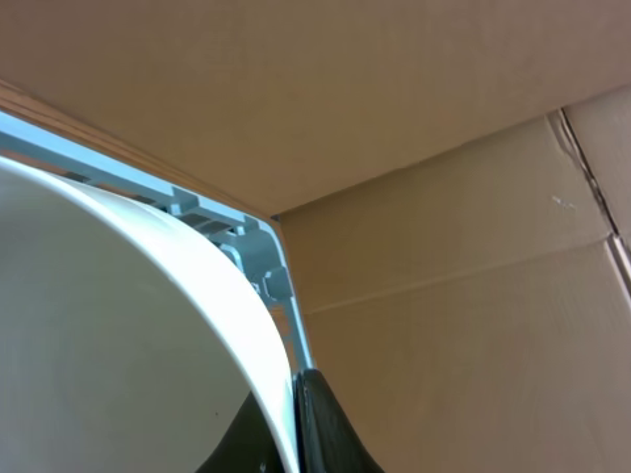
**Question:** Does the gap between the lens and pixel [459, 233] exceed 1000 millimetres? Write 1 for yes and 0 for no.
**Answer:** 0

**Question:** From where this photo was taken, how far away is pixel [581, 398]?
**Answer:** Approx. 561 millimetres

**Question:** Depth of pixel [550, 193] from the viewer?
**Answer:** Approx. 601 millimetres

